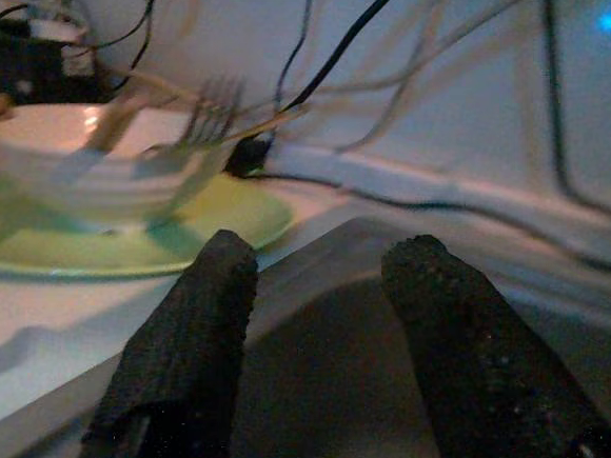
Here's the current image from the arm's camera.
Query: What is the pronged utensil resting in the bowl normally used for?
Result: Picking up and eating food
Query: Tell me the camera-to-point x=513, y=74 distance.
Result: 31.8cm
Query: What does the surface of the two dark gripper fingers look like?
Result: Rough and bumpy
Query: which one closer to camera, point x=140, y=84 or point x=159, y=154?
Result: Point x=159, y=154
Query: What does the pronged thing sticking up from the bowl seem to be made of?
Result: It seems to be made of metal.
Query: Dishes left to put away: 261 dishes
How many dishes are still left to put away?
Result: 261 dishes
